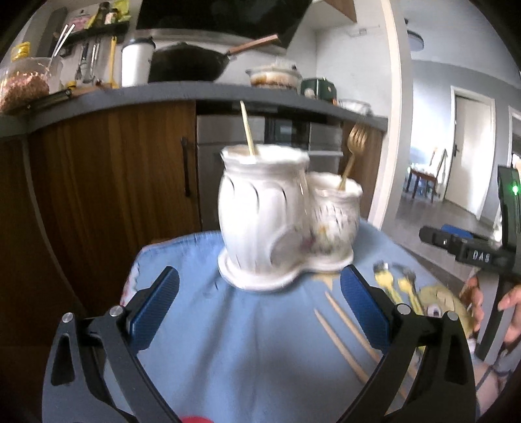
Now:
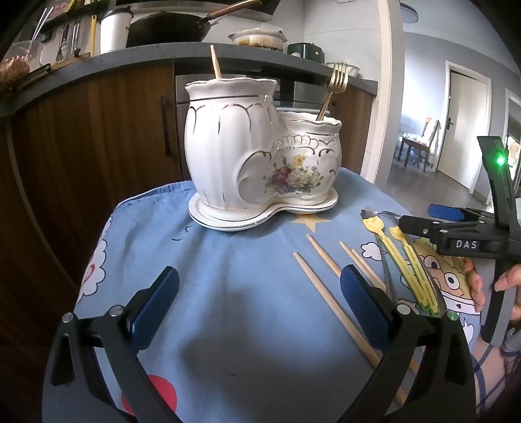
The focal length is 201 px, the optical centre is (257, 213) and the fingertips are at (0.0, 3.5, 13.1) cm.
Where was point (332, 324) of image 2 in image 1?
[345, 369]
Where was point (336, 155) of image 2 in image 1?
[356, 220]
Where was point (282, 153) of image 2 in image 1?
[309, 222]
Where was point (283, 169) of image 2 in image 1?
[309, 236]
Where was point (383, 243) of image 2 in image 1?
[391, 296]
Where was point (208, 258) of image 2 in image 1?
[239, 315]
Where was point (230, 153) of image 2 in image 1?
[266, 228]
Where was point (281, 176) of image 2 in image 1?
[306, 242]
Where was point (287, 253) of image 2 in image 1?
[308, 310]
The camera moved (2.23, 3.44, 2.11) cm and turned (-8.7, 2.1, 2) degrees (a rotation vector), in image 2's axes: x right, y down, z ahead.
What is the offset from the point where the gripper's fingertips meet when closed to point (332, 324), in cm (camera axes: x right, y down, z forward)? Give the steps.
Same point in image 1: (345, 369)
Lens distortion: too large to triangulate
Depth by eye ≈ 12.2 cm
Right of the camera ≈ 5.4 cm
Down from the camera ≈ 8.1 cm
From the fingertips = (right, down, depth) - fingertips = (5.4, 8.1, 12.2) - (0.0, 3.5, 13.1) = (5.4, 4.6, -0.9) cm
If I closed now, would that point be between the fingertips? no
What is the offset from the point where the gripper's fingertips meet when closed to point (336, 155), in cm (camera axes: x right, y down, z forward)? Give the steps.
Same point in image 1: (356, 220)
Lens distortion: too large to triangulate
Depth by eye ≈ 19.5 cm
Right of the camera ≈ 8.4 cm
Down from the camera ≈ -6.1 cm
From the fingertips = (right, down, depth) - fingertips = (8.4, -6.1, 19.5) - (0.0, 3.5, 13.1) = (8.4, -9.6, 6.4) cm
If I closed now, would that point be between the fingertips? no
